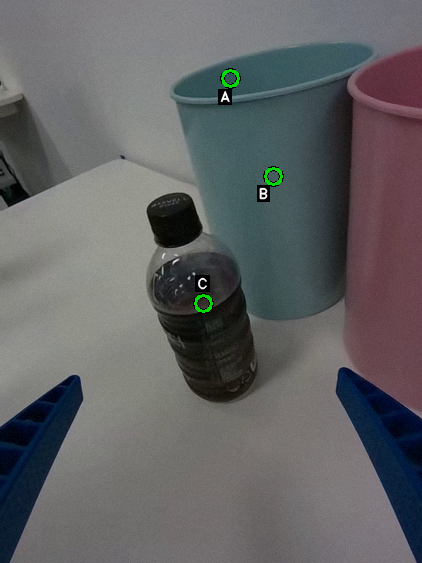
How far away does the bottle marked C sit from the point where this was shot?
22.6 cm
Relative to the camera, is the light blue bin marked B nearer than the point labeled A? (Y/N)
Y
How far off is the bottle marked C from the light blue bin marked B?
11.2 cm
